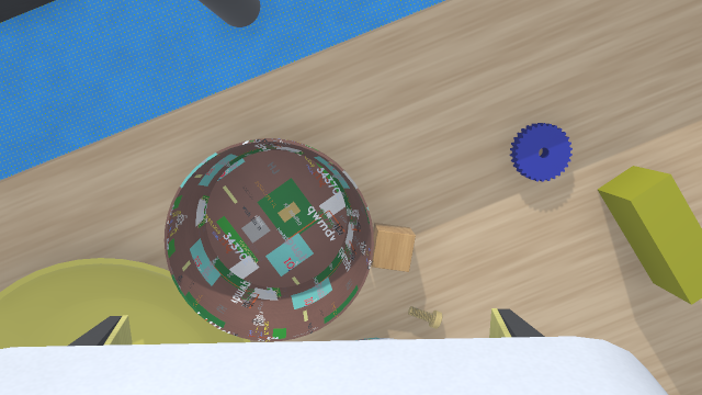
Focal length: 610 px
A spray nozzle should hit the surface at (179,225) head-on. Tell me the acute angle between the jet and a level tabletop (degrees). 8
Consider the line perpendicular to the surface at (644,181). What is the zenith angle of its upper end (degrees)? 90
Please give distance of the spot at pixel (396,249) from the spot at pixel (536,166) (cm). 13.3
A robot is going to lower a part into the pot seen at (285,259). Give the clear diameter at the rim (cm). 14.1
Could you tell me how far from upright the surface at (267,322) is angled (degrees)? 8
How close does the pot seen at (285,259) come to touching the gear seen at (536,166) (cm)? 13.5
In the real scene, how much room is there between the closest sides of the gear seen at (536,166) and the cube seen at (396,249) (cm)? 10.0
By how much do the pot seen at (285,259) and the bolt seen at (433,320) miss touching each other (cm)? 7.2
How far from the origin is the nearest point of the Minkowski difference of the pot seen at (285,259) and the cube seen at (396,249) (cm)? 1.5
